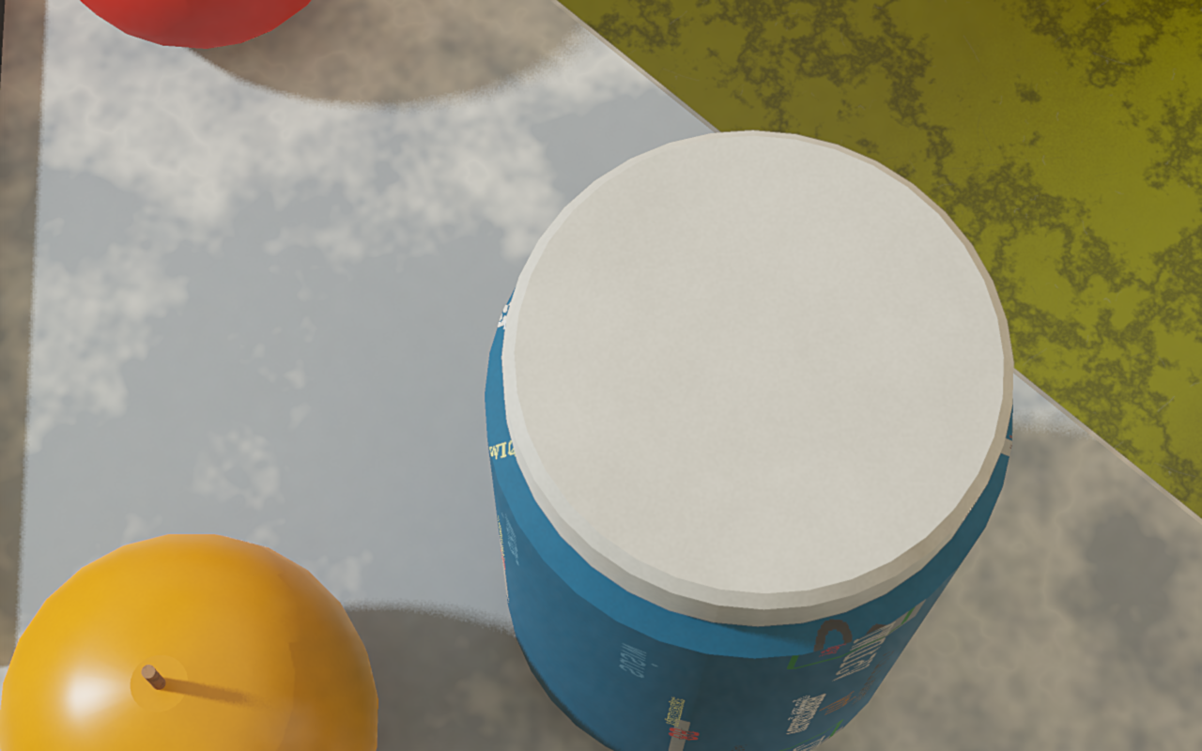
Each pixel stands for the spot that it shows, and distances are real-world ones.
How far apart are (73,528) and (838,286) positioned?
20.8cm

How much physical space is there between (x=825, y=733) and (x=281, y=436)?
0.141 meters

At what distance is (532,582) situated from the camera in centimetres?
36.0

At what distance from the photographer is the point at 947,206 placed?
1.445 meters

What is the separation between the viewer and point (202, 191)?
48.8 centimetres

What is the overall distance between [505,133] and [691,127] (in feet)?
0.148

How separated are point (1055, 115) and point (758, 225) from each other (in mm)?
1188

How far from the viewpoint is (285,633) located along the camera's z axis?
0.388m

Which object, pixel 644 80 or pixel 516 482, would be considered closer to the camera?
pixel 516 482

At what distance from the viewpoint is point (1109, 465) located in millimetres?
467

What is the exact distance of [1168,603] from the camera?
45.5 cm

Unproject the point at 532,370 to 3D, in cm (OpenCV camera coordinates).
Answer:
(-1.1, -0.1, 32.4)

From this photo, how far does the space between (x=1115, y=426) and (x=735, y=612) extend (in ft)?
3.679

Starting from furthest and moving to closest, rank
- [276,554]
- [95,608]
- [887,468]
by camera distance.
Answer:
1. [276,554]
2. [95,608]
3. [887,468]

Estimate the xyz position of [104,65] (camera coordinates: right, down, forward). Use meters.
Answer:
(-0.121, -0.076, 0.500)

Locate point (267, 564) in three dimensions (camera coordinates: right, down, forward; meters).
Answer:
(-0.065, 0.037, 0.401)

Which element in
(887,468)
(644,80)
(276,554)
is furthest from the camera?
(644,80)

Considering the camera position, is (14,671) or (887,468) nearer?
(887,468)

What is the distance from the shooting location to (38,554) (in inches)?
17.96

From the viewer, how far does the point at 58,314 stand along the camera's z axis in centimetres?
47.6

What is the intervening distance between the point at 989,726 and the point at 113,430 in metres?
0.207

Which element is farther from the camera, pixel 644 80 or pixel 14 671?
pixel 644 80

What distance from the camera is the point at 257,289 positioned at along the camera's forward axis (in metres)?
0.479
